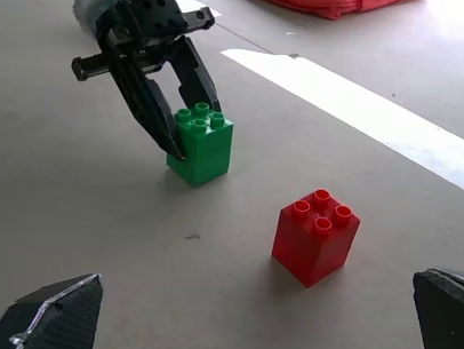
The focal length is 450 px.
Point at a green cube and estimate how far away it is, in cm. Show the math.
Pixel: (206, 131)
Edges: (193, 185), (208, 106)
Size in the image = √((208 - 193)² + (185 - 106)²) = 80 px
Real size ≈ 5.3 cm
Depth = focal length × real size / size in the image = 450 × 5.3 / 80 = 29.8 cm
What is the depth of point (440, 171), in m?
0.331
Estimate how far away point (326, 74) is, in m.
0.424
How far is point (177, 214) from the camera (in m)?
0.284
